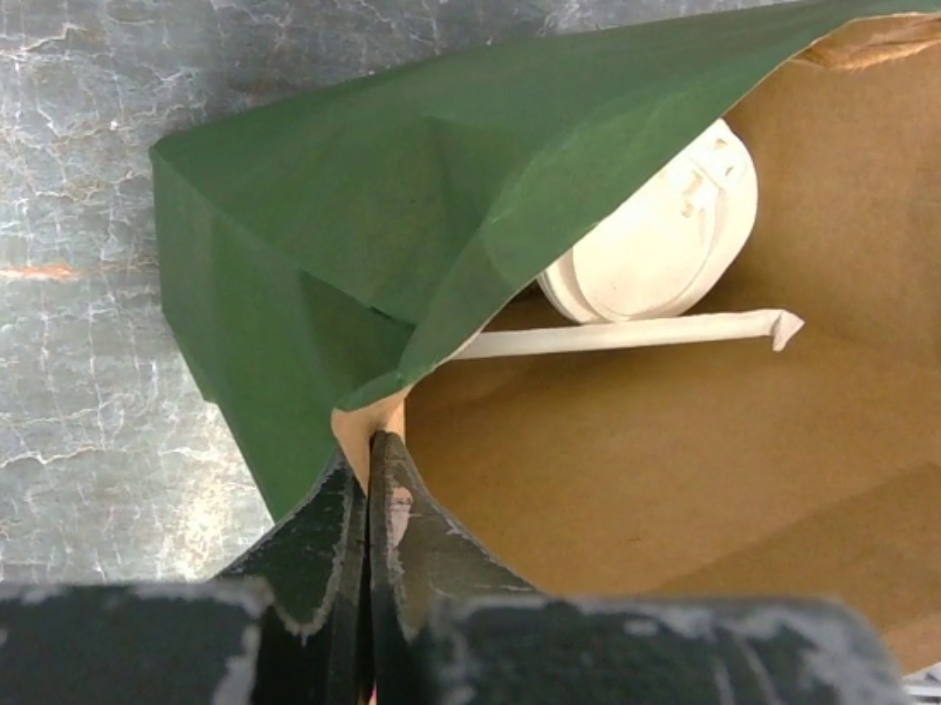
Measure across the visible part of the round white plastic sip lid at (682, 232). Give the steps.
Physical size: about 8.5 cm
Opposite edges: (578, 323), (754, 170)
Size in pixels = sqrt((754 - 578)^2 + (323 - 170)^2) = 233 px
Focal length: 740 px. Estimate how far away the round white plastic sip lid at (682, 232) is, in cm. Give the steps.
Depth = focal length * physical size / size in pixels = 740 * 8.5 / 233 = 27.0 cm
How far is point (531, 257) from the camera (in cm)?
12.8
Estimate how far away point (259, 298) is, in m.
0.180
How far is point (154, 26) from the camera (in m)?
0.298
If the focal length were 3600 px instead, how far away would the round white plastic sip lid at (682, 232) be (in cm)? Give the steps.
Depth = focal length * physical size / size in pixels = 3600 * 8.5 / 233 = 131.3 cm
